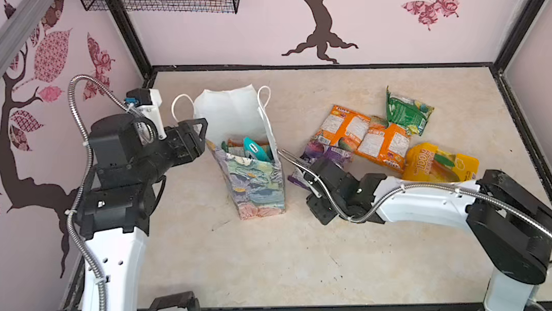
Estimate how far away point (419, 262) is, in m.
0.847
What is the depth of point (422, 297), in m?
0.801
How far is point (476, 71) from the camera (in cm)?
124.1
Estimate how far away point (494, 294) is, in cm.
60.8
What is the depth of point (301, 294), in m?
0.806
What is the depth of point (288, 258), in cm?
84.8
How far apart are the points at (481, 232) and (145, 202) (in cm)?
44.2
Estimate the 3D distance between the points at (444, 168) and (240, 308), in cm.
57.4
